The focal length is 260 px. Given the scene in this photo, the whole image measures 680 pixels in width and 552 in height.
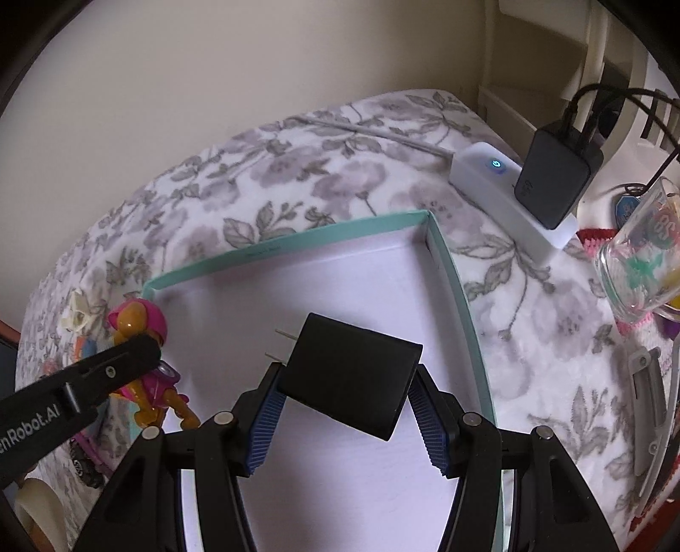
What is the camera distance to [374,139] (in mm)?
238

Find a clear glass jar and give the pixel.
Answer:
[638, 263]

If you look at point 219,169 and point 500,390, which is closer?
point 500,390

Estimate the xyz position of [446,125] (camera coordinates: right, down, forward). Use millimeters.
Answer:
(118, -204, 240)

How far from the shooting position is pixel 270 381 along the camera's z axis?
0.096m

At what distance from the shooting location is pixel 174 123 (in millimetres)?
261

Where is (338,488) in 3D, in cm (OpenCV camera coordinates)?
(-0.3, 10.9, 12.2)

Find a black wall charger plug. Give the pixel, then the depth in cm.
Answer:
[353,373], 9.8 cm

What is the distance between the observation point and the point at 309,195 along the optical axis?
0.217 metres

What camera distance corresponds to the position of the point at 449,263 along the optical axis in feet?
0.460

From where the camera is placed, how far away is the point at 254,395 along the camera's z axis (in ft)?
0.285

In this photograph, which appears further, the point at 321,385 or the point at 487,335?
the point at 487,335

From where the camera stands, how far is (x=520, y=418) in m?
0.121

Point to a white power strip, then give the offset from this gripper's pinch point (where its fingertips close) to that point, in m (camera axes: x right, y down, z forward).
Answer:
(488, 178), offset (0.109, -0.129, 0.034)

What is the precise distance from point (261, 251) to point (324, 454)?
13.6 centimetres

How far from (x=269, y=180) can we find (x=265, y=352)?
17.2 centimetres

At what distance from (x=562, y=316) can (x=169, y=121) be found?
51.3cm

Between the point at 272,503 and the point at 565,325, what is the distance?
229 millimetres

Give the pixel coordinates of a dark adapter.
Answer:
(557,178)

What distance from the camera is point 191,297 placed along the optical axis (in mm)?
190

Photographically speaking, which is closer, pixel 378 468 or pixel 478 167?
pixel 378 468
